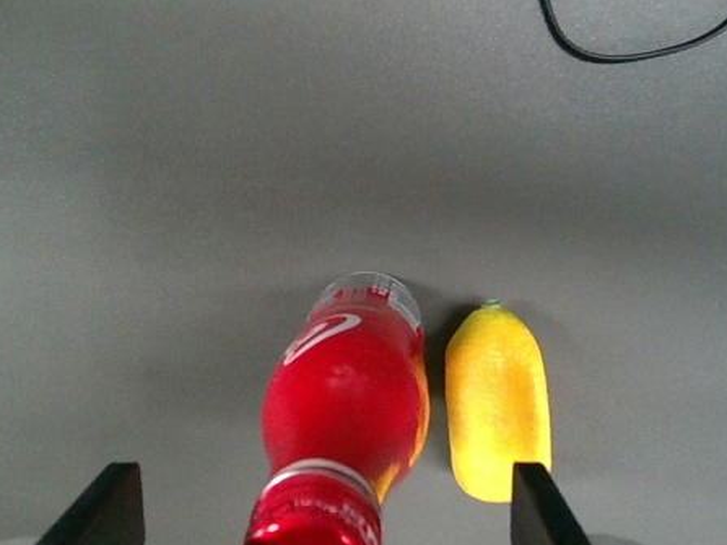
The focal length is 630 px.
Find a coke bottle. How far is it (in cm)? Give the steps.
Pixel: (345, 412)
Edges: (264, 440), (414, 462)
Span in pixels = sqrt((414 - 264)^2 + (462 - 440)^2) = 152 px
Physical span ≈ 4.2 cm
Distance from the camera = focal length * physical span / span in pixels = 630 * 4.2 / 152 = 17.4 cm
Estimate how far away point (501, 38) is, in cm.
27.3
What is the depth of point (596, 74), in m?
0.27
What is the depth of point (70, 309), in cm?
30.5
